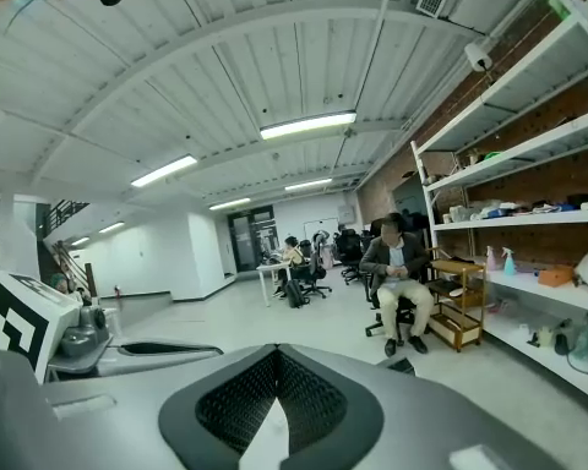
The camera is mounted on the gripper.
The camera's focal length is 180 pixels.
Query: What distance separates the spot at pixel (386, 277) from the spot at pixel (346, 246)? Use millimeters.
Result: Around 2477 mm.
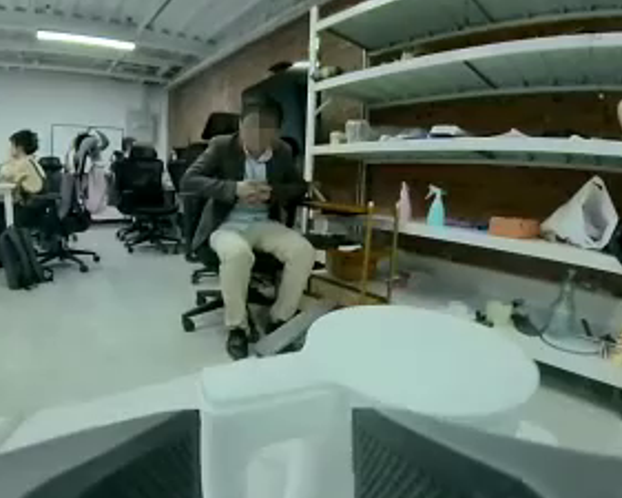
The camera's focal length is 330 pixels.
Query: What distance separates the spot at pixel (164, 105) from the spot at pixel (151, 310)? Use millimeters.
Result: Around 4351 mm.
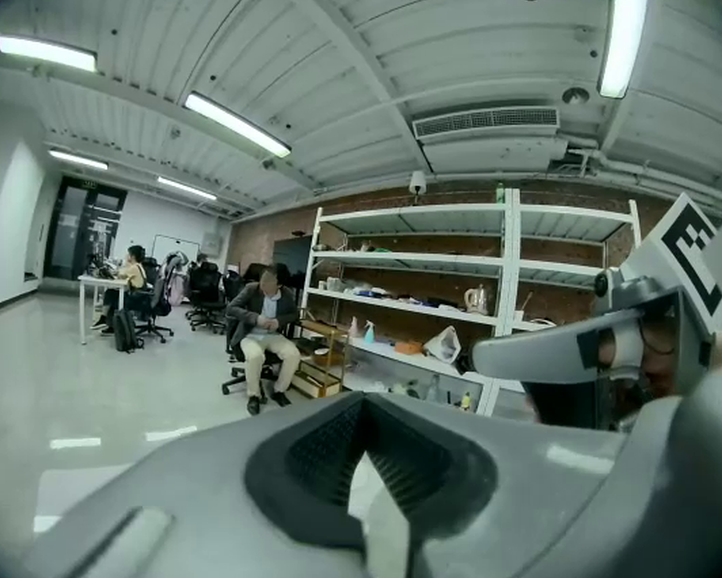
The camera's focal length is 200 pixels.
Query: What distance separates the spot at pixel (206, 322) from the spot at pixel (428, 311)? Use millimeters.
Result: Around 3590 mm.
